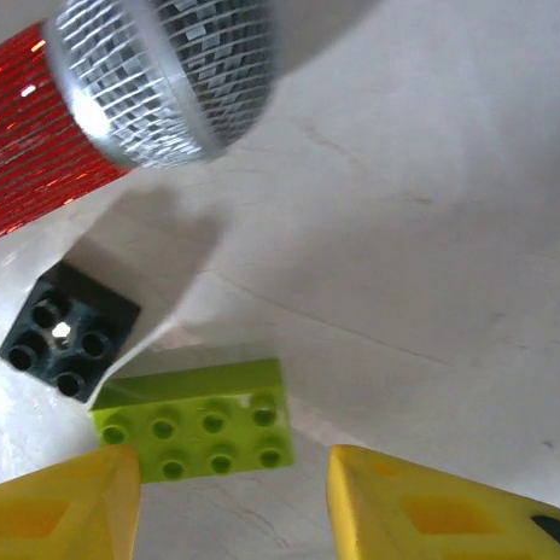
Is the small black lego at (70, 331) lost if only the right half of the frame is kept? yes
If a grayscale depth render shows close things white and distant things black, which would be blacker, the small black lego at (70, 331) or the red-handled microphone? the small black lego
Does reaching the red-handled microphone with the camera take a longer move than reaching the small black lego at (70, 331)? no
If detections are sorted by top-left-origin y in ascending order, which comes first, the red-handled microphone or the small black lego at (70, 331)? the red-handled microphone
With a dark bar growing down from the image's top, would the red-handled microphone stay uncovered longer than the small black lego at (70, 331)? no
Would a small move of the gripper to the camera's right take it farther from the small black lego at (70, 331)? yes
